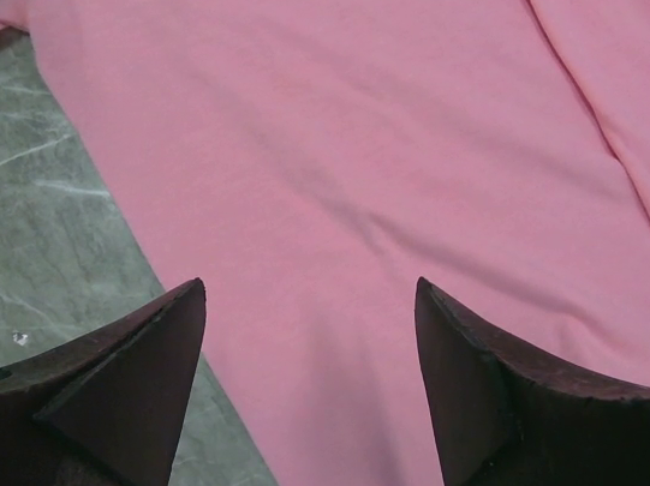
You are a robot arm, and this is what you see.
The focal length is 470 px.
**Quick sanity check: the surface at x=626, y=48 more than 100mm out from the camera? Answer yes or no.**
Yes

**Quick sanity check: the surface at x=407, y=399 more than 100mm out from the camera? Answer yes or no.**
Yes

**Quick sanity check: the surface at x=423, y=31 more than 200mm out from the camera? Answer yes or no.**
Yes

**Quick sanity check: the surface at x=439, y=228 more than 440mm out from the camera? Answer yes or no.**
No

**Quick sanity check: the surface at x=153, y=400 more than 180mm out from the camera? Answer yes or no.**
No

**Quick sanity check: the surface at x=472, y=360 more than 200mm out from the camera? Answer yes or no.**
No

